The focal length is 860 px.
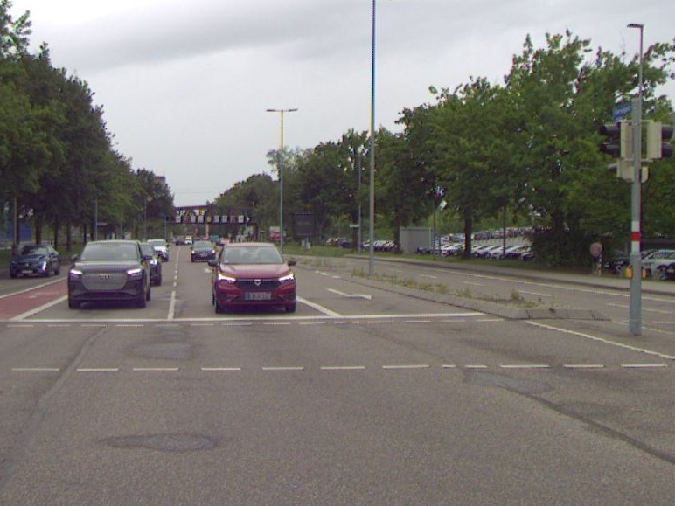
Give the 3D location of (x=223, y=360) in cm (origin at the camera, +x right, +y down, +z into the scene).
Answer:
(-135, 121, 1002)

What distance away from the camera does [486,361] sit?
34.5 feet

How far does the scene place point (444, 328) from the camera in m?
14.0

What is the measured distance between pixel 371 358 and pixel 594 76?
39550mm

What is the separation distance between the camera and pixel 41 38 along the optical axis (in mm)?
65199

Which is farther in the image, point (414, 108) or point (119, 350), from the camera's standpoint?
point (414, 108)

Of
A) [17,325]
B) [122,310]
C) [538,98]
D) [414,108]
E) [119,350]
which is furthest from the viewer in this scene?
[414,108]

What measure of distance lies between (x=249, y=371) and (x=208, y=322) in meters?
5.47

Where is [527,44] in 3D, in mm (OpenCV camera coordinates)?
(10130, -10989, 48736)

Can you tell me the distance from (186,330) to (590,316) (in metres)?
7.11

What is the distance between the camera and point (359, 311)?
17.1 m

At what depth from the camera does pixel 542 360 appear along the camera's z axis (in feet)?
35.1

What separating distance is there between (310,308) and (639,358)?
776cm

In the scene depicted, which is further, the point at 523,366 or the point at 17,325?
the point at 17,325

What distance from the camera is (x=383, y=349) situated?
11256 mm

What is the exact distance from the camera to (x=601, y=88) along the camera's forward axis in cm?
4895

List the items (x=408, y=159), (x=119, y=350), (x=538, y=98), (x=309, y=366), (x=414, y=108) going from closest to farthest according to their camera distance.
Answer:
(x=309, y=366) < (x=119, y=350) < (x=538, y=98) < (x=414, y=108) < (x=408, y=159)

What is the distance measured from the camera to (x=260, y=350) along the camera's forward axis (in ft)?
36.4

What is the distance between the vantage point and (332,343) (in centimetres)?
1188

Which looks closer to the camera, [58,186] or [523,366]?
[523,366]

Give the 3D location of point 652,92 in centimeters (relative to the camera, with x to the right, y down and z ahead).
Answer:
(1390, -698, 4121)

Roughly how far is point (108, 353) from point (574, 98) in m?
38.2

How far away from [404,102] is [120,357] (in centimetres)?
5118
